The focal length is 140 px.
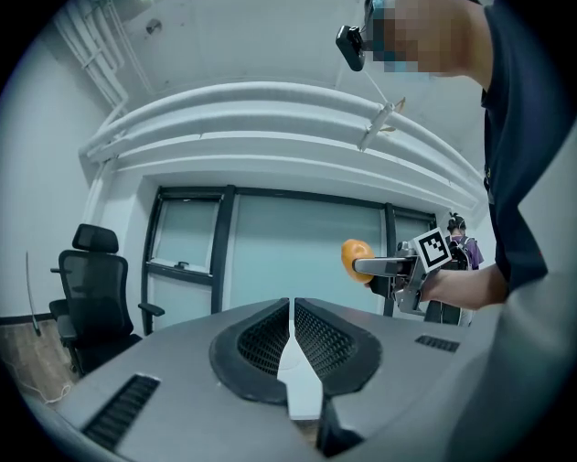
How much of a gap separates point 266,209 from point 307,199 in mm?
430

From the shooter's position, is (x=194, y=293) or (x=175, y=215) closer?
(x=194, y=293)

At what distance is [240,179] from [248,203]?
0.263m

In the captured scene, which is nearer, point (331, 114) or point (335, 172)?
point (331, 114)

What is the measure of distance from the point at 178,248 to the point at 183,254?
94 millimetres

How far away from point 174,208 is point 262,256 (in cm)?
118.6

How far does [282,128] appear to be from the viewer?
843 millimetres

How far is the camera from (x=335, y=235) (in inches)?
53.37

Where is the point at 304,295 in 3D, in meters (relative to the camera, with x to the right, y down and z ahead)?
(0.145, 0.615, 1.228)

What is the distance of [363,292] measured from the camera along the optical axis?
1268mm

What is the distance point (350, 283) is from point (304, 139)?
1.392 meters

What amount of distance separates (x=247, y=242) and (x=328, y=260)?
2.656ft

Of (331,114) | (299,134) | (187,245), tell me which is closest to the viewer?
(331,114)

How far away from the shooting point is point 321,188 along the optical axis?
1258 millimetres

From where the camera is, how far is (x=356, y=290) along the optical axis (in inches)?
49.90

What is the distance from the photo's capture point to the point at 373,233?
138.6 cm

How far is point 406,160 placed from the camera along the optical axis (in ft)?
3.042

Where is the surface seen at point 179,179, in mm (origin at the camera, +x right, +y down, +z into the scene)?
(-1127, -528, 1171)

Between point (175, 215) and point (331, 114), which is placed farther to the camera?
point (175, 215)

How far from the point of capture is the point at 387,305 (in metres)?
1.186

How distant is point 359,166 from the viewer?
111.9 centimetres

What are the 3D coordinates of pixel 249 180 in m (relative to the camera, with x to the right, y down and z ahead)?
(-0.363, -0.463, 1.205)

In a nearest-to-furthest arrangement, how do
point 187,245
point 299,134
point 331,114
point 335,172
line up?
point 331,114
point 299,134
point 335,172
point 187,245
